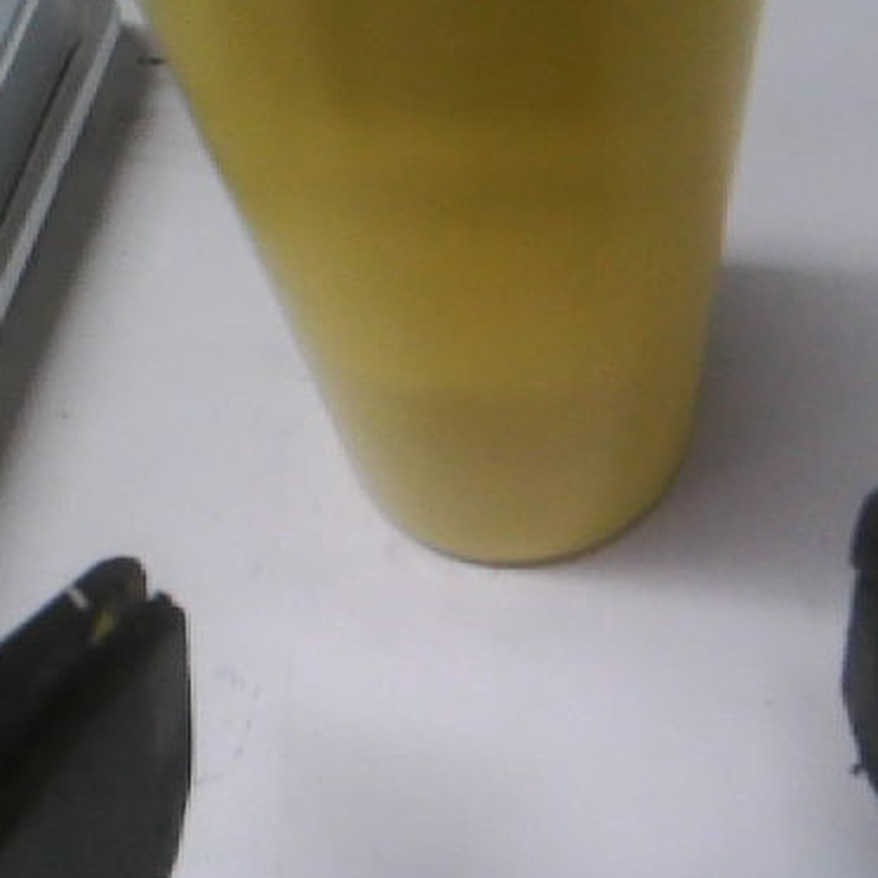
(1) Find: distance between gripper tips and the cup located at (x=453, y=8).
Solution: 2.4 inches.
